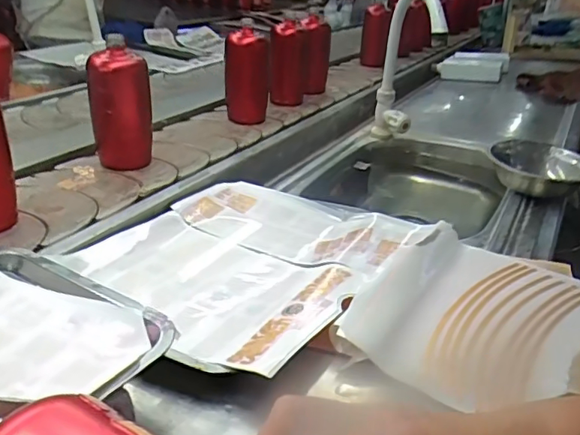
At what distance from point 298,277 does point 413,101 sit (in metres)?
0.815

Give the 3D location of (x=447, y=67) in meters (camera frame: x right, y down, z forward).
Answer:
(0.492, -0.468, 1.625)

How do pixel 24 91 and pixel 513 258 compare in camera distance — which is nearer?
pixel 513 258

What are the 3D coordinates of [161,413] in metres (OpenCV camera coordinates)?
(-0.100, 0.153, 0.419)

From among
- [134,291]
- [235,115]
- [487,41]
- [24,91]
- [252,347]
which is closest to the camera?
[252,347]

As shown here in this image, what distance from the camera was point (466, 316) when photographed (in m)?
0.507

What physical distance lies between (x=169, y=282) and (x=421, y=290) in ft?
0.887

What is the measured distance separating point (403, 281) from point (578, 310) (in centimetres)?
17.8

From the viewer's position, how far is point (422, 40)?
183.0cm

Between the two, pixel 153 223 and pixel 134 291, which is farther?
pixel 153 223

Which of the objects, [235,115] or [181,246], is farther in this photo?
[235,115]

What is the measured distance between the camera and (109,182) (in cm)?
78.6

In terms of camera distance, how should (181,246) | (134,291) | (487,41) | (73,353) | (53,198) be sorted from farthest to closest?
(487,41) → (53,198) → (181,246) → (134,291) → (73,353)

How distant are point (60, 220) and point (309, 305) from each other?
36.6 centimetres

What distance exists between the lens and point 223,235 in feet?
2.239

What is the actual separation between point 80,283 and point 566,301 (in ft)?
1.551

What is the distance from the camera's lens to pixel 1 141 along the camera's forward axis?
62.5 centimetres

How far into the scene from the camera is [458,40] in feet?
5.894

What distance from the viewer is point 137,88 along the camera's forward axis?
78.8cm

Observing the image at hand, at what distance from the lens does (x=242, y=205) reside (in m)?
0.758

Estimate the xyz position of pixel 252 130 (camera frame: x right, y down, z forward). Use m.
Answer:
(-0.073, -0.173, 1.050)

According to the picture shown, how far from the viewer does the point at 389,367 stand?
44.7 centimetres
